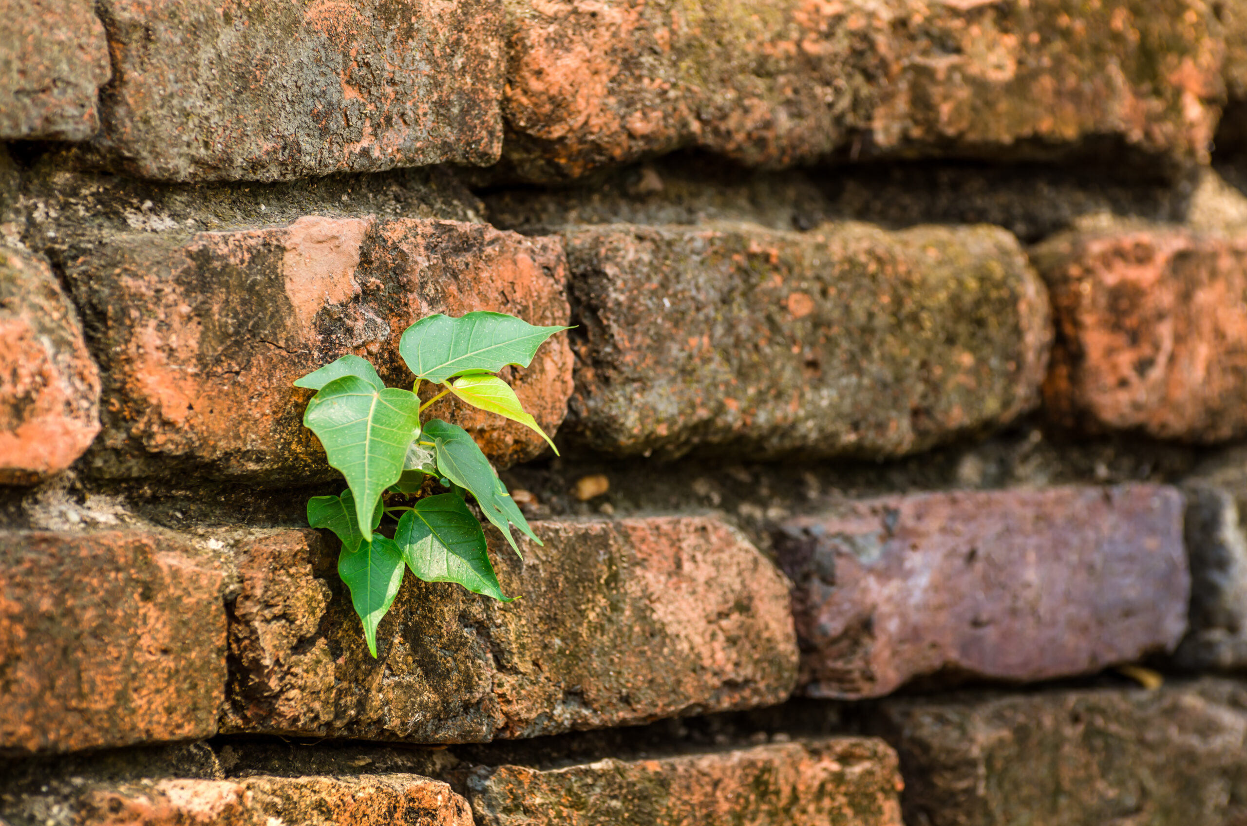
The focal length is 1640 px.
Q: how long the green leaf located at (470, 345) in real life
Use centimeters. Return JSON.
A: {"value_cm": 6.1}
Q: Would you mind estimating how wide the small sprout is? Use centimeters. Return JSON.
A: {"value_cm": 10.9}
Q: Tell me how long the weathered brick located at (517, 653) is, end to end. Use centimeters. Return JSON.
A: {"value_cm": 21.7}
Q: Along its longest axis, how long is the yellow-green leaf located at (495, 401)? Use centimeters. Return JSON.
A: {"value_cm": 4.4}
